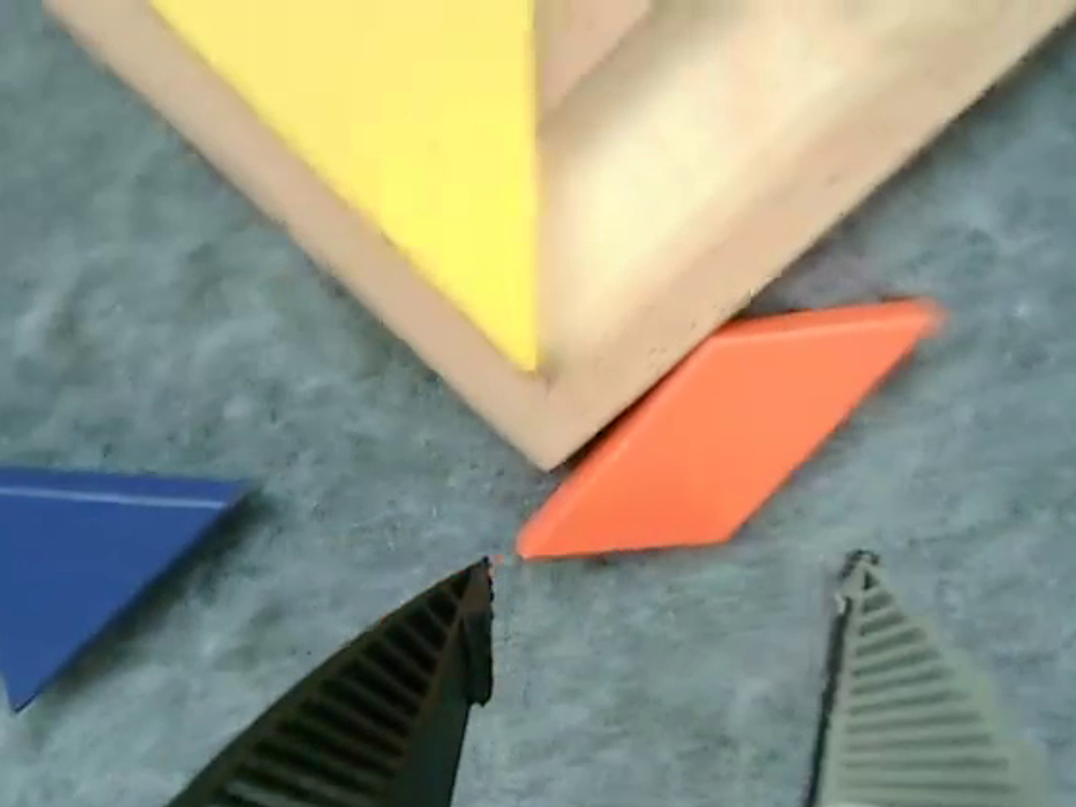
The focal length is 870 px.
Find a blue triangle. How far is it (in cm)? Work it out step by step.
Position in the image: (74, 557)
Endpoints: (9, 467), (135, 602)
Size in the image = sqrt((135 - 9)^2 + (602 - 467)^2) = 185 px
True size: about 3.1 cm
Distance = focal length * true size / size in the image = 870 * 3.1 / 185 = 14.6 cm
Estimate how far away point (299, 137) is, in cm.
12.3
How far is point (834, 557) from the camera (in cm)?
15.1
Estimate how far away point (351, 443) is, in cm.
14.8
